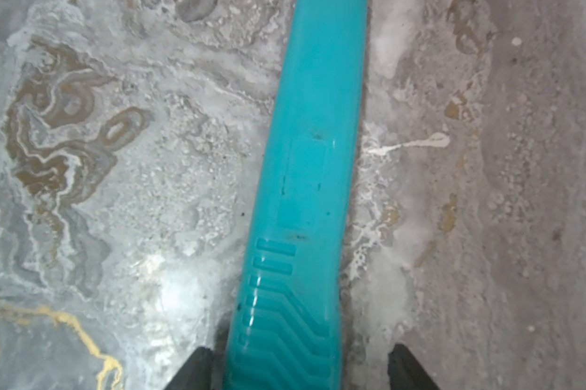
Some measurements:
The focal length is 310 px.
### Is there a teal tool handle in this image? (yes/no)
yes

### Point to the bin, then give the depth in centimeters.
no bin visible

